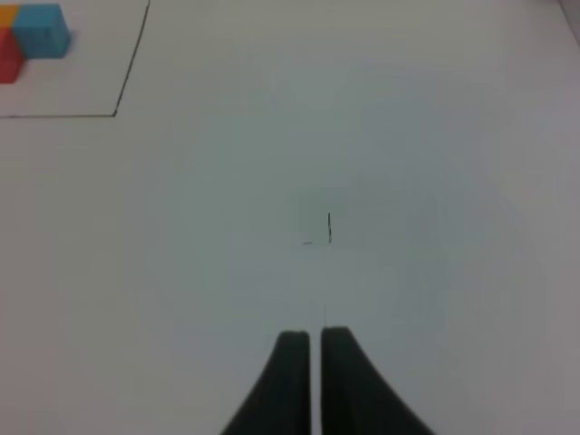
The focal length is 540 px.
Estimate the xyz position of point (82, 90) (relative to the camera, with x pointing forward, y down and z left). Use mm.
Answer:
(574, -137, 214)

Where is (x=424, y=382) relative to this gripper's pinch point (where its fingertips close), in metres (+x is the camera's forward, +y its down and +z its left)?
(0.236, 0.074, -0.084)

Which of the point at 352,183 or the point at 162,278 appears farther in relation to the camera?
the point at 352,183

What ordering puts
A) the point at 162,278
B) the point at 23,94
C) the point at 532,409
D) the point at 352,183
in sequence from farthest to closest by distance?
the point at 23,94 > the point at 352,183 > the point at 162,278 > the point at 532,409

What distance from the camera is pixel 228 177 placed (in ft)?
1.583

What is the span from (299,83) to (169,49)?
0.160 metres

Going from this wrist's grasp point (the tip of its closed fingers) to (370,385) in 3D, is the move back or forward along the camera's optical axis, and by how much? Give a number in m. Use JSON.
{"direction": "back", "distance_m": 0.028}

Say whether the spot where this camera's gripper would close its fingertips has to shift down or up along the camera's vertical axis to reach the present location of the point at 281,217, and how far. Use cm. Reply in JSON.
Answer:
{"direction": "up", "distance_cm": 3.3}

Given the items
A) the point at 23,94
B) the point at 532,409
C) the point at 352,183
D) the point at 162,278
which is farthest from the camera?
the point at 23,94

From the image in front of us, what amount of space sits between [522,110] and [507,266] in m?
0.191

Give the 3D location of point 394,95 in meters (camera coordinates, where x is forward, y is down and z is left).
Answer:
(0.550, -0.126, -0.107)

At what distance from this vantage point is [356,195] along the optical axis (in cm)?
46.5

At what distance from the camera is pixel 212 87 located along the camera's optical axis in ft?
1.863

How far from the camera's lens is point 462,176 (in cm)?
47.4

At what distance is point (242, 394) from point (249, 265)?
0.103 meters

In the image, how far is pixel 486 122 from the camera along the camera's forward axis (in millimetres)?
518

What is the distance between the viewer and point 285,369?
0.097m

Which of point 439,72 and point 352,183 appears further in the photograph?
point 439,72

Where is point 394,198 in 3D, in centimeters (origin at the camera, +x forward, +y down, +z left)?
(46.1, -2.0, -9.0)

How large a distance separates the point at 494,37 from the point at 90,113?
0.439m

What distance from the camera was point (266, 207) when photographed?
45.9 centimetres

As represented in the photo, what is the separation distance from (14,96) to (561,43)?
58.3cm

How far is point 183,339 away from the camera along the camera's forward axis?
0.382 meters

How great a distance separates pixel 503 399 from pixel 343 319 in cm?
11.2

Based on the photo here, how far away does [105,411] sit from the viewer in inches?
13.81

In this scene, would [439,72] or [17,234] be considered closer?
[17,234]

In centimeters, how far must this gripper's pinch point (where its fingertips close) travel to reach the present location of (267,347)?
26.2
